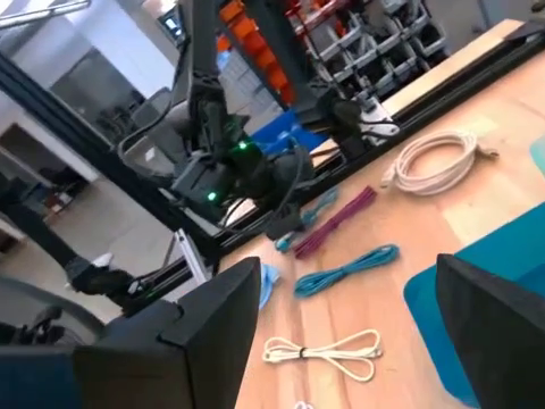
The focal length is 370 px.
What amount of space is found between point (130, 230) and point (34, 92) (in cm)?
350.4

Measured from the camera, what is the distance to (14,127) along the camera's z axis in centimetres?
517.8

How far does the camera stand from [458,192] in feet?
1.57

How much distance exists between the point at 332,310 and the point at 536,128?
1.209 ft

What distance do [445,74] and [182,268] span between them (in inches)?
27.01

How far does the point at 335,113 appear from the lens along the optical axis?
1.965 feet

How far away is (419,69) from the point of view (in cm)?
217.0

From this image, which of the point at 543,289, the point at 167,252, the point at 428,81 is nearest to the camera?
the point at 543,289

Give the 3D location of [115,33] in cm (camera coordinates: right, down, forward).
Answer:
(-199.2, -218.4, 490.1)

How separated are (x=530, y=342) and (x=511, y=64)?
2.209 ft

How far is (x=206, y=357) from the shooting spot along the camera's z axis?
0.07 metres

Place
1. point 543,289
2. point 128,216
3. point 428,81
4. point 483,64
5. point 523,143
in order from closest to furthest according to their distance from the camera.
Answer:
point 543,289 < point 523,143 < point 483,64 < point 428,81 < point 128,216

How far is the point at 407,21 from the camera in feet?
6.67

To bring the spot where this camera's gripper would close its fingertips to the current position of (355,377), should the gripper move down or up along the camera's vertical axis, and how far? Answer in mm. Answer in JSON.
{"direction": "down", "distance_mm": 170}

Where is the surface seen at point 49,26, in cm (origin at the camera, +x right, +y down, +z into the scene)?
(-273.4, -219.4, 481.2)

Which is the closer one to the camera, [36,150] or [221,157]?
[221,157]

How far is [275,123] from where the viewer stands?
264.6 centimetres

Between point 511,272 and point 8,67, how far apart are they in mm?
722

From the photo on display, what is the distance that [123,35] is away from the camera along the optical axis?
4917 millimetres

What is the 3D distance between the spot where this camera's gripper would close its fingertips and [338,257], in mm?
452

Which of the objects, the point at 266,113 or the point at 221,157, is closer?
the point at 221,157

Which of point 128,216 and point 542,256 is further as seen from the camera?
point 128,216

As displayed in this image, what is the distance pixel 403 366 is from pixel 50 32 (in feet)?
18.99

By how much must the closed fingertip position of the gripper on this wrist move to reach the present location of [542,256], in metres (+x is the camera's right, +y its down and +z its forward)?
(0.245, 0.032, 0.228)

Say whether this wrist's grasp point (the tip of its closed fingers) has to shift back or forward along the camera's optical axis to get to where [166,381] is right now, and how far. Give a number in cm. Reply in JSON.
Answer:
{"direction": "back", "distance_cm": 5.4}

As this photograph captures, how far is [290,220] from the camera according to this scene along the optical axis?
20.56 inches

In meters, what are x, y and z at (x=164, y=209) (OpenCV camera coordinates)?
(-0.202, 0.010, 0.717)
